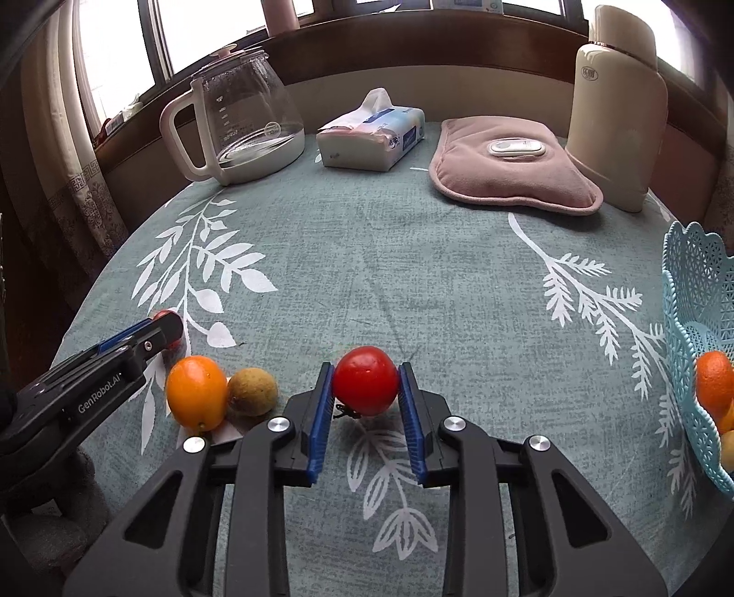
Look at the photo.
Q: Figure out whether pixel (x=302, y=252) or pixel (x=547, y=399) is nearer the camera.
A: pixel (x=547, y=399)
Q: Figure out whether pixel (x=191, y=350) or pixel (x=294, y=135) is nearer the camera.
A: pixel (x=191, y=350)
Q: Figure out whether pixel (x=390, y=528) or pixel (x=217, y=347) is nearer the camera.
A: pixel (x=390, y=528)
